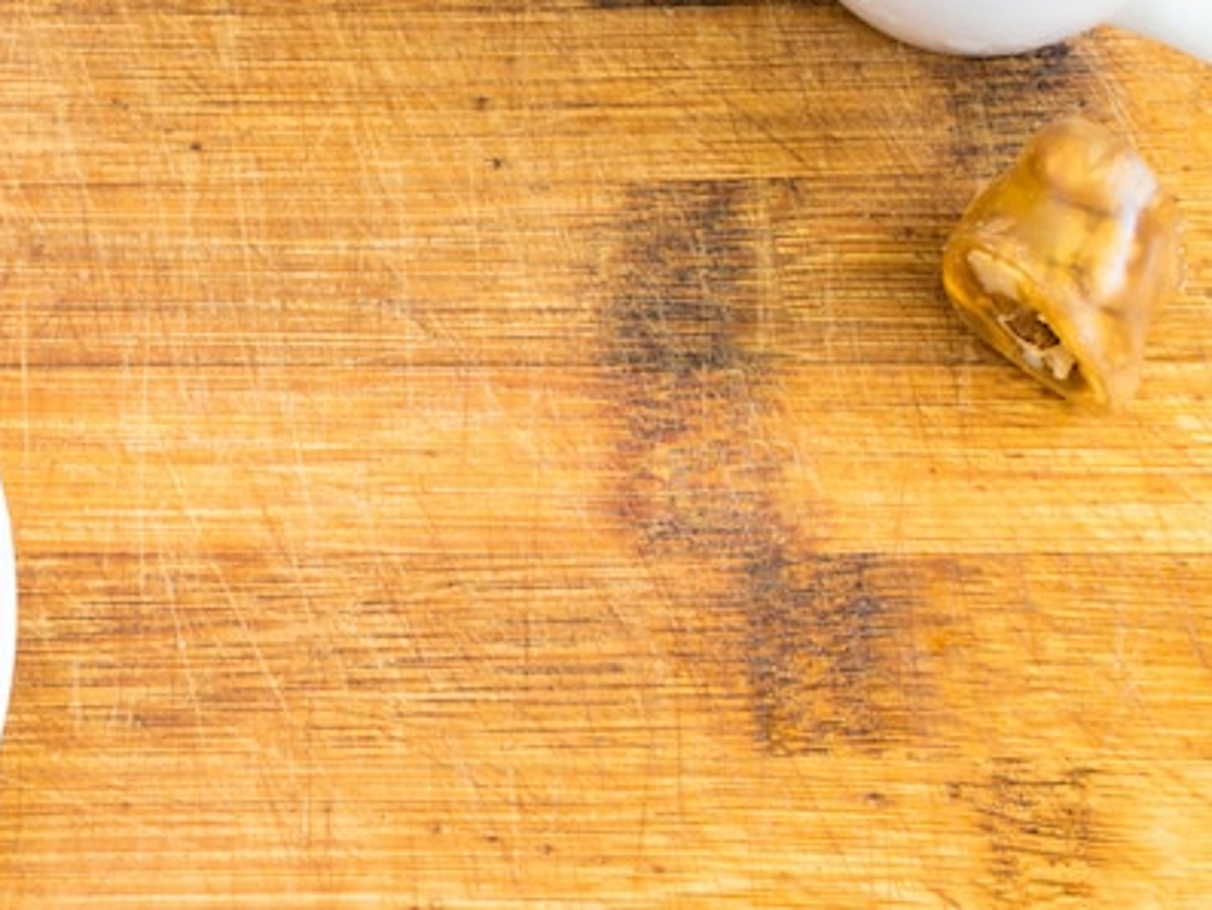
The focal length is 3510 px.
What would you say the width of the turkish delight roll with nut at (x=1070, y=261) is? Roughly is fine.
34 mm
